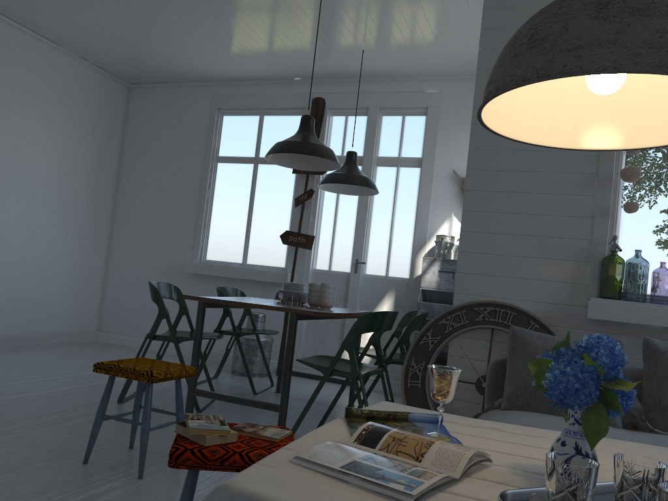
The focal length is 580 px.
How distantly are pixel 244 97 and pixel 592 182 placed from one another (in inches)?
196

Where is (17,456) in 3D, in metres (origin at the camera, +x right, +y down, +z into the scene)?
(-1.72, 1.07, 3.15)

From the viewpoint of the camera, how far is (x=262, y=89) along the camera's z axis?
751 cm

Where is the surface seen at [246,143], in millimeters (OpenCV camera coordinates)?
(-1143, -1538, 7594)

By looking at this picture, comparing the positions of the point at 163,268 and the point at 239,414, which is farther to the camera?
the point at 163,268

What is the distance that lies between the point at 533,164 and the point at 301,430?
101 inches

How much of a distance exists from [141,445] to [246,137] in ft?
17.2

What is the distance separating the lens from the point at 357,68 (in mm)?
6753

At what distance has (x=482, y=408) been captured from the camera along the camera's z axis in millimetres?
3820

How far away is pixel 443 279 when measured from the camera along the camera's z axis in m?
5.84

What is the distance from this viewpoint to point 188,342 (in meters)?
7.59

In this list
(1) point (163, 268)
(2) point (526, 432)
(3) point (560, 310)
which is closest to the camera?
(2) point (526, 432)

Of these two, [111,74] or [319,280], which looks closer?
[319,280]

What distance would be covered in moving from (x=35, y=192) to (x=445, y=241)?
4884 millimetres

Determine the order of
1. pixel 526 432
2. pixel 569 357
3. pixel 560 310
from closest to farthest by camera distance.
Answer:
pixel 569 357
pixel 526 432
pixel 560 310

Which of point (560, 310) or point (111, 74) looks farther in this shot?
point (111, 74)

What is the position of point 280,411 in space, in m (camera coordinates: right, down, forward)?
(-0.38, 1.06, 4.07)

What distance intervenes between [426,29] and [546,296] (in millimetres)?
3035

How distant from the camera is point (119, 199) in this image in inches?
322

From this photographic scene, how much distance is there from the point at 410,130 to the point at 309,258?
1952mm

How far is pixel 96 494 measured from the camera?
9.07 feet

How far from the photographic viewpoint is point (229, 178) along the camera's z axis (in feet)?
25.1

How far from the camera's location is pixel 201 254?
765 centimetres
